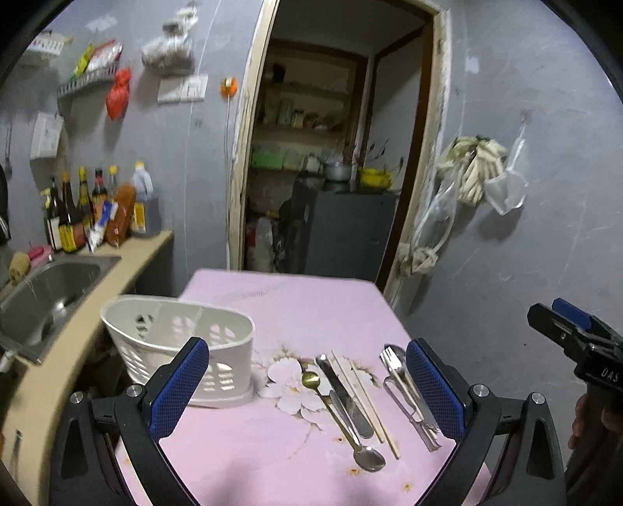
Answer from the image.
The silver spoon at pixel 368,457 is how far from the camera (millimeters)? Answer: about 223 mm
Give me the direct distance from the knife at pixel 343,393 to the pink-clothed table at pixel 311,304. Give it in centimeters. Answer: about 22.6 cm
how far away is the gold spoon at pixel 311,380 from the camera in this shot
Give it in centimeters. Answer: about 33.3 cm
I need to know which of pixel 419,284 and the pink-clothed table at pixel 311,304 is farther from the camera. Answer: pixel 419,284
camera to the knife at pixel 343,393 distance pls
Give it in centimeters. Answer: about 31.8 cm
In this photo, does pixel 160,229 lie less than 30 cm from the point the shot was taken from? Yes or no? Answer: no
